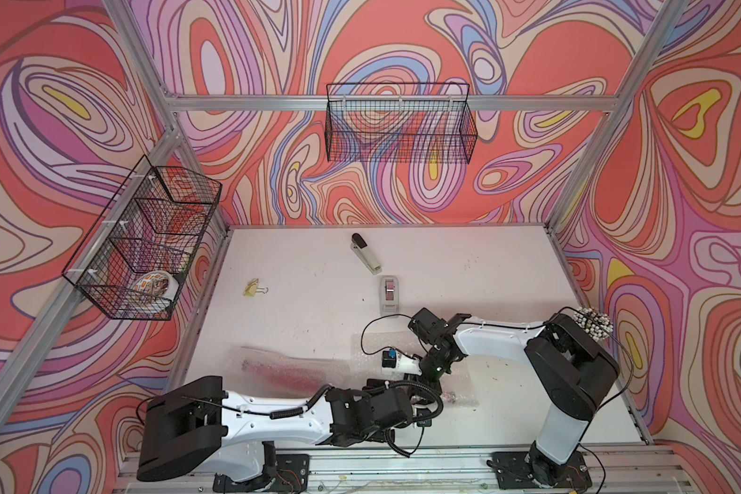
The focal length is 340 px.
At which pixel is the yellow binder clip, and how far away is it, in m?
(252, 288), 1.040 m
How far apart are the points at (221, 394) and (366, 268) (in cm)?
69.7
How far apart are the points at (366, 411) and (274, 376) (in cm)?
32.0
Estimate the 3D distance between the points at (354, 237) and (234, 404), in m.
0.729
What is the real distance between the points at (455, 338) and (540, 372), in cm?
18.7
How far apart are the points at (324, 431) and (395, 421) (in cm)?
14.2
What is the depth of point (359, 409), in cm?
61.7
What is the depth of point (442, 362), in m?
0.756
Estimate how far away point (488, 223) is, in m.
1.263
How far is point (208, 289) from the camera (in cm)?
109.6
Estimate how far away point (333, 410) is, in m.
0.560
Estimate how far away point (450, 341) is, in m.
0.672
